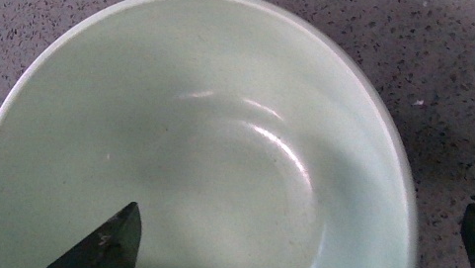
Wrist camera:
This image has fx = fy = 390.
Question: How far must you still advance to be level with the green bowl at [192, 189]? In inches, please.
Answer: approximately 2.1 in

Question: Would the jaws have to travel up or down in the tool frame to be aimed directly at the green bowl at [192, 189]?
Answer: down

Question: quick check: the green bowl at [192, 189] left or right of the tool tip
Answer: left

